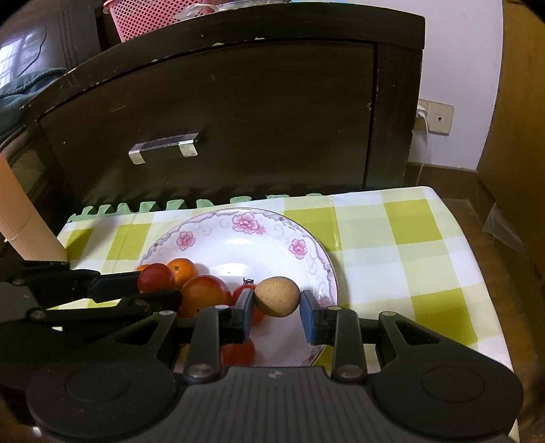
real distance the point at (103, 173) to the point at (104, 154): 3.5 centimeters
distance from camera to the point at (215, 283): 19.1 centimeters
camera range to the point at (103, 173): 30.1 centimeters
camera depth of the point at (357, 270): 22.6 centimeters
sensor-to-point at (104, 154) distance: 27.7 centimeters
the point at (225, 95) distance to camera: 22.2 centimeters
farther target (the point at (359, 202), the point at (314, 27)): The point at (359, 202)
